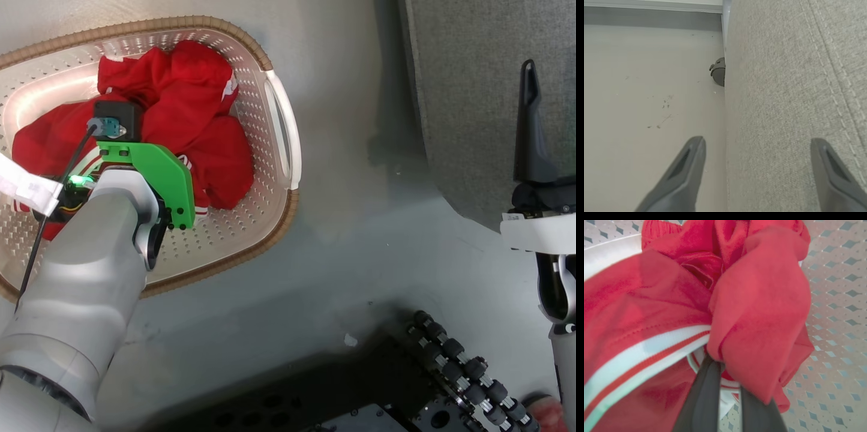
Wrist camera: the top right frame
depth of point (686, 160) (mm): 94
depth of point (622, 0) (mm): 634
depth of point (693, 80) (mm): 580
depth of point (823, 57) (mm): 139
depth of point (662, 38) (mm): 668
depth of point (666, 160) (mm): 451
